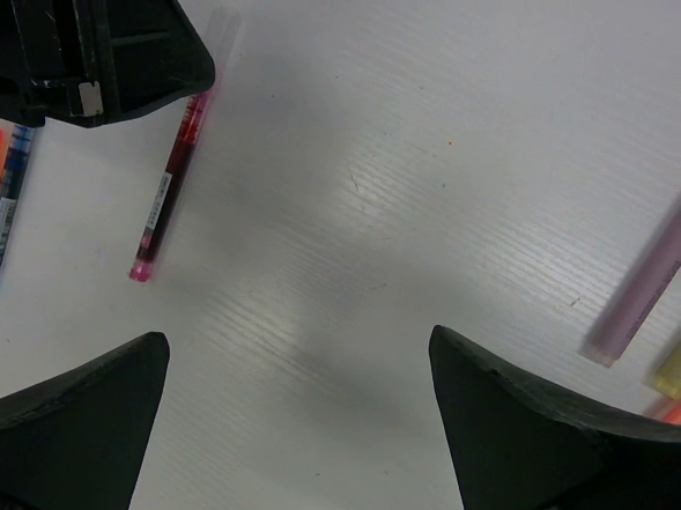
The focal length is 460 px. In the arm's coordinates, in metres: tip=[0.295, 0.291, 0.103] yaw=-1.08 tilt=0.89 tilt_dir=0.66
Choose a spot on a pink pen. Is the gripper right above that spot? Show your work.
Pink pen: pixel (649, 280)
Going straight down, the gripper lands at: (335, 320)
Error right in the picture ≈ 0.133 m
Error up in the picture ≈ 0.018 m
Picture right, in the arm's axes = (cos(yaw), sin(yaw)) = (cos(-1.08), sin(-1.08)) = (0.471, -0.882)
Picture up, in the arm's axes = (-sin(yaw), cos(yaw)) = (0.882, 0.471)
Move = error right × picture right + error up × picture up = 0.133 × (0.471, -0.882) + 0.018 × (0.882, 0.471) = (0.079, -0.109) m
New position = tip + move = (0.295, 0.291) + (0.079, -0.109) = (0.374, 0.182) m
Distance to move = √(0.079² + (-0.109)²) = 0.135 m
Lined up (within 0.02 m)? 0.135 ≥ 0.02, so no
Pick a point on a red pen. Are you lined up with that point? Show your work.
Red pen: pixel (222, 31)
Going straight down, the gripper lands at: (335, 320)
Error right in the picture ≈ -0.053 m
Error up in the picture ≈ 0.144 m
Picture right, in the arm's axes = (cos(yaw), sin(yaw)) = (cos(-1.08), sin(-1.08)) = (0.471, -0.882)
Picture up, in the arm's axes = (-sin(yaw), cos(yaw)) = (0.882, 0.471)
Move = error right × picture right + error up × picture up = -0.053 × (0.471, -0.882) + 0.144 × (0.882, 0.471) = (0.102, 0.115) m
New position = tip + move = (0.295, 0.291) + (0.102, 0.115) = (0.397, 0.406) m
Distance to move = √(0.102² + 0.115²) = 0.154 m
Lined up (within 0.02 m)? 0.154 ≥ 0.02, so no
